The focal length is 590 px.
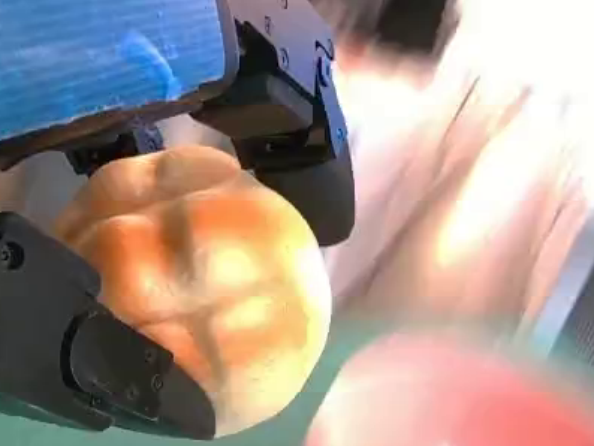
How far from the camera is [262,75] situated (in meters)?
0.117

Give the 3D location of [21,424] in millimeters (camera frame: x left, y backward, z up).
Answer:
(171, -344, -125)

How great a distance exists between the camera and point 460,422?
0.346 metres

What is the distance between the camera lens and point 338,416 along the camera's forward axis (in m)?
0.289

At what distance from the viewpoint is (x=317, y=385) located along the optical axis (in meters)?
0.456

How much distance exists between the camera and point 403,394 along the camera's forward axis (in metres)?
0.333

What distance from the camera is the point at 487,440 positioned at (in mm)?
344

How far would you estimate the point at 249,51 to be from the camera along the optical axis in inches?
4.60

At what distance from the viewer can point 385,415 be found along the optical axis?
0.321 meters

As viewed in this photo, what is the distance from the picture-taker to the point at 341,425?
0.948 feet
